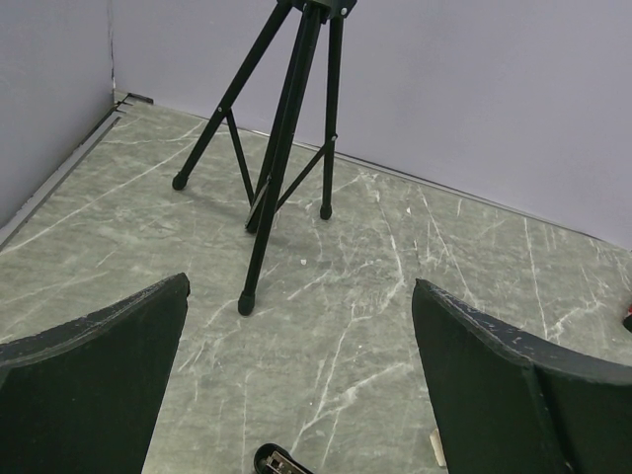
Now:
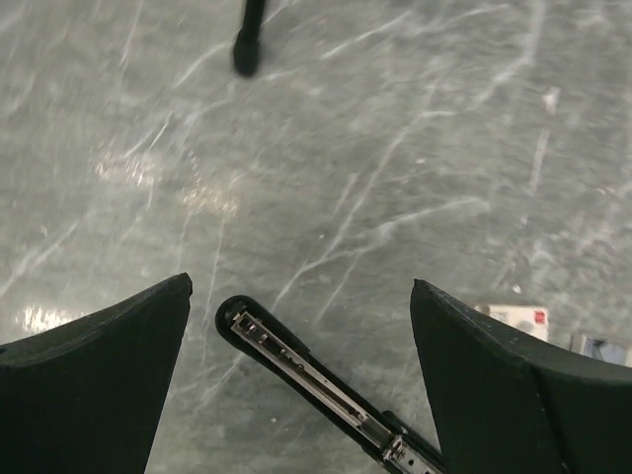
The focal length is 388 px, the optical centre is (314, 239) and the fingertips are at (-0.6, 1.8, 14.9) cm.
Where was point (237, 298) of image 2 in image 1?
[265, 446]
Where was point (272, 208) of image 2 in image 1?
[275, 390]
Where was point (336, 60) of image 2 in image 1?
[295, 299]
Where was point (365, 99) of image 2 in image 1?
[317, 317]
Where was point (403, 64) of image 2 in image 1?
[333, 296]
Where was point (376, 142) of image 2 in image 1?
[330, 340]
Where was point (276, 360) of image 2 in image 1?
out of view
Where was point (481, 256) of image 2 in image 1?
[420, 400]
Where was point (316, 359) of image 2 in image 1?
out of view
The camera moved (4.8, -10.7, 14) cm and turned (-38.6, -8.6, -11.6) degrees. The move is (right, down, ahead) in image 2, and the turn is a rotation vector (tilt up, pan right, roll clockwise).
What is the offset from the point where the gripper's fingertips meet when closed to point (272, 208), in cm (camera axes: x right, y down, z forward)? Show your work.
In image 1: (275, 390)
Lens distortion: small
Corrected for the turn = (275, 390) rotated by (38.6, 8.6, 11.6) degrees = (334, 114)
Parallax in y = 114 − 208 = -94 px
Pixels from centre = 114 − 239 = -125 px
Depth = (focal length × move down − pixels from centre × move ahead) ÷ parallax = (388 × (-10.7) − (-125) × 14) ÷ (-94) = (-4151.6 − (-1750)) ÷ (-94) = -2401.6 ÷ (-94) = 25.5 cm
Right of the camera = (x − centre x) × depth ÷ focal length = (272 − 314) × 25.5 ÷ 388 = -2.8 cm
Down from the camera = (y − centre y) × depth ÷ focal length = (208 − 239) × 25.5 ÷ 388 = -2.0 cm
Offset = (right, down, depth) − fingertips = (-2.8, -2.0, 25.5) − (-0.6, 1.8, 14.9) = (-2.2, -3.8, 10.6) cm
Between the fingers? no
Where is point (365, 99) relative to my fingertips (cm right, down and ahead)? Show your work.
In image 1: (317, 317)
Lens distortion: small
Corrected for the turn = (317, 317) rotated by (38.6, 8.6, 11.6) degrees = (393, 46)
Parallax in y = 46 − 99 = -53 px
Pixels from centre = 46 − 239 = -193 px
Depth = (focal length × move down − pixels from centre × move ahead) ÷ parallax = (388 × (-10.7) − (-193) × 14) ÷ (-53) = (-4151.6 − (-2702)) ÷ (-53) = -1449.6 ÷ (-53) = 27.4 cm
Right of the camera = (x − centre x) × depth ÷ focal length = (365 − 314) × 27.4 ÷ 388 = 3.6 cm
Down from the camera = (y − centre y) × depth ÷ focal length = (99 − 239) × 27.4 ÷ 388 = -9.9 cm
Offset = (right, down, depth) − fingertips = (3.6, -9.9, 27.4) − (-0.6, 1.8, 14.9) = (4.2, -11.7, 12.5) cm
Between the fingers? no
